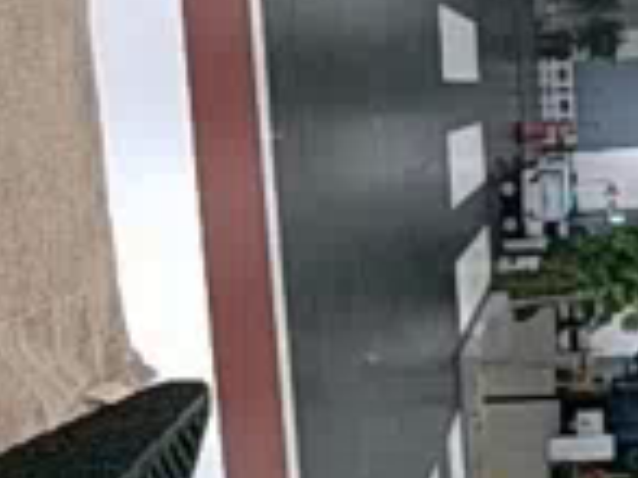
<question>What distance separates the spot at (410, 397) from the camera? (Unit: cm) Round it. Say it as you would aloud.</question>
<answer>Five hundred twenty-four centimetres</answer>
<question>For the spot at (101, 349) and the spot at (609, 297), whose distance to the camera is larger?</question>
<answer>The spot at (609, 297)</answer>
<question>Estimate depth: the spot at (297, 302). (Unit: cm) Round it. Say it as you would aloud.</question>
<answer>Three hundred fifty-three centimetres</answer>
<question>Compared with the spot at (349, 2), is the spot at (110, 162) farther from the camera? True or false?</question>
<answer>False</answer>
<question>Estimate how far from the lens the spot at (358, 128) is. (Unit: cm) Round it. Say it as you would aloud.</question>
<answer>Four hundred forty-one centimetres</answer>
